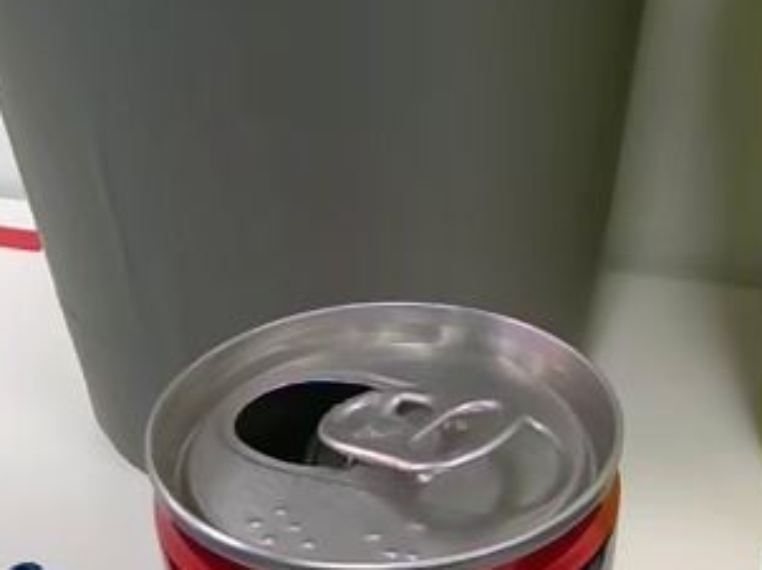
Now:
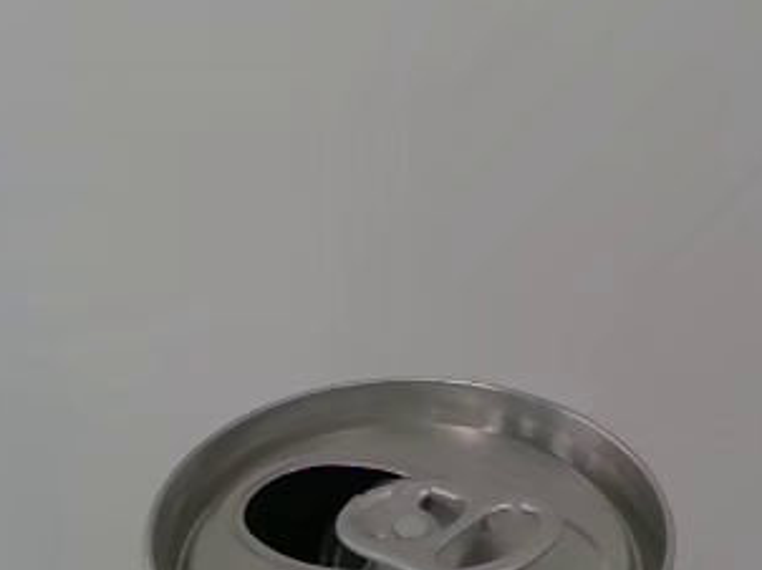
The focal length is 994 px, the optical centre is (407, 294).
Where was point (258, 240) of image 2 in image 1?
out of view
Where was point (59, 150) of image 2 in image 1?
out of view
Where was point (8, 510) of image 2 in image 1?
out of view
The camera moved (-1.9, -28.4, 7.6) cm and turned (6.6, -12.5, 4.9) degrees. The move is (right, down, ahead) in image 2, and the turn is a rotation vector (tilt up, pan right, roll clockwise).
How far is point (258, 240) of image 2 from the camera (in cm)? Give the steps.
Match in image 1: out of view, so can't triangulate
Depth by eye ≈ 26.4 cm
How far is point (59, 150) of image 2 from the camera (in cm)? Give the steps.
Match in image 1: out of view, so can't triangulate
Depth by eye ≈ 28.5 cm
